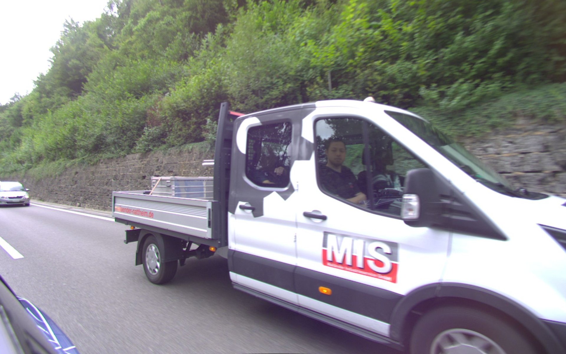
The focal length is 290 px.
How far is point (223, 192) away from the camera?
3.18 m

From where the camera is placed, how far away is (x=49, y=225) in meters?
10.6

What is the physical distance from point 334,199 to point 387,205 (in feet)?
1.42

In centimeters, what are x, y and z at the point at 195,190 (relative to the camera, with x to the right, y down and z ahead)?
(-98, 16, 349)

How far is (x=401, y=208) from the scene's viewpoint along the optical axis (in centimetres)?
241

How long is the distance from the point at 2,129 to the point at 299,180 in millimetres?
90690

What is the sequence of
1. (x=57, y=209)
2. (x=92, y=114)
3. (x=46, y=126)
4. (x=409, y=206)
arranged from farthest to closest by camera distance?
(x=46, y=126)
(x=92, y=114)
(x=57, y=209)
(x=409, y=206)

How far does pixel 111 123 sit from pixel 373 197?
17.4m

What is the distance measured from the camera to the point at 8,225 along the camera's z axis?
1075 centimetres

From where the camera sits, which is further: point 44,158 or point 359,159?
point 44,158

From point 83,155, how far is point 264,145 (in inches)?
814

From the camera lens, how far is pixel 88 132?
1920 cm

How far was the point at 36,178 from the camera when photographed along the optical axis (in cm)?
2658

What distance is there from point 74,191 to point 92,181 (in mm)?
2776

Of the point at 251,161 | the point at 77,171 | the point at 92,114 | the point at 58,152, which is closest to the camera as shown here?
the point at 251,161

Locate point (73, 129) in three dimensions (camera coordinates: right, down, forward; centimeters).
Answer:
(-1516, -330, 2171)

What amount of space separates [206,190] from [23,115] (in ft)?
258

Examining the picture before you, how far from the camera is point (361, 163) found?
158 inches

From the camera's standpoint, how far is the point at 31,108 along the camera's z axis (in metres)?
55.1

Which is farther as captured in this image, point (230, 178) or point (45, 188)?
point (45, 188)

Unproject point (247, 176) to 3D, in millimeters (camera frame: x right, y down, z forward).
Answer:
(-323, 7, 3094)

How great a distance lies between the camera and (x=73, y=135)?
71.4 ft

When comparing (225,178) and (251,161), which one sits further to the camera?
(225,178)
